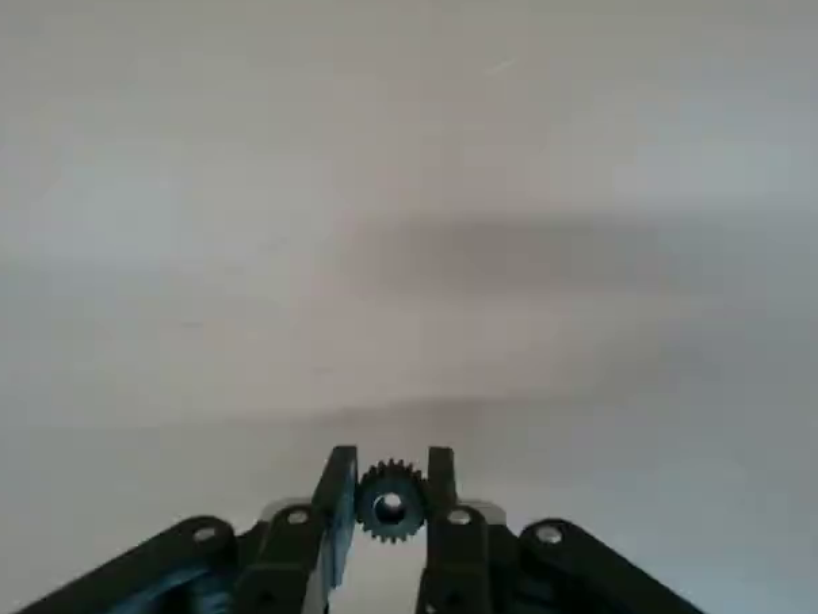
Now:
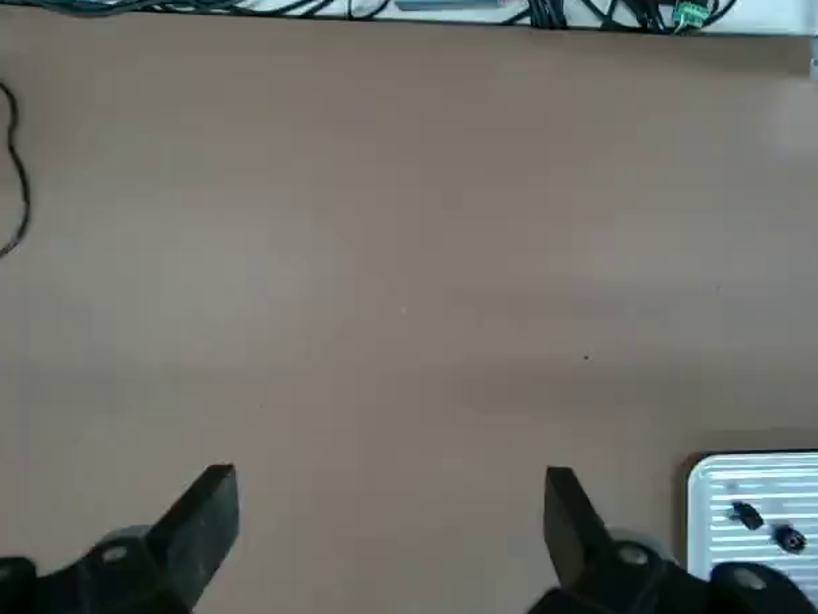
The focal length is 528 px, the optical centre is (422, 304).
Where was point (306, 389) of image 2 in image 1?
[271, 278]
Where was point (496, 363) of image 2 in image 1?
[700, 193]
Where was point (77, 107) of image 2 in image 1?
out of view
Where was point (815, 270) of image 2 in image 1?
out of view
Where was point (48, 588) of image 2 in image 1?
on the gripper
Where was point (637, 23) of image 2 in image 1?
out of view
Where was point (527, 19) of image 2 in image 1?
out of view
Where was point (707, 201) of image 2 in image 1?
out of view
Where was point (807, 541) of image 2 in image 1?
out of view
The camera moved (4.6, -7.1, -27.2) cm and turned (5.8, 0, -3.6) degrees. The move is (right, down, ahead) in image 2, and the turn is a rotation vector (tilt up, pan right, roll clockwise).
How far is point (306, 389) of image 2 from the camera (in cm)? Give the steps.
In image 1: (271, 278)
Lens distortion: small
Without the rotation = (271, 278) rotated by (-5.8, 0, 3.6) degrees = (271, 322)
Disparity in y = 322 − 389 = -67 px
Pixels from centre = 322 − 304 = 18 px
Depth = (focal length × move down − pixels from centre × move ahead) ÷ disparity = (528 × (-7.1) − 18 × (-27.2)) ÷ (-67) = (-3748.8 − (-489.6)) ÷ (-67) = -3259.2 ÷ (-67) = 48.6 cm
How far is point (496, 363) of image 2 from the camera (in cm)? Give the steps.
In image 1: (700, 193)
Lens distortion: small
Without the rotation = (700, 193) rotated by (-5.8, 0, 3.6) degrees = (701, 265)
Disparity in x = 701 − 496 = 205 px
Pixels from centre = 701 − 422 = 279 px
Depth = (focal length × move right − pixels from centre × move ahead) ÷ disparity = (528 × 4.6 − 279 × (-27.2)) ÷ 205 = (2428.8 − (-7588.8)) ÷ 205 = 10017.6 ÷ 205 = 48.9 cm
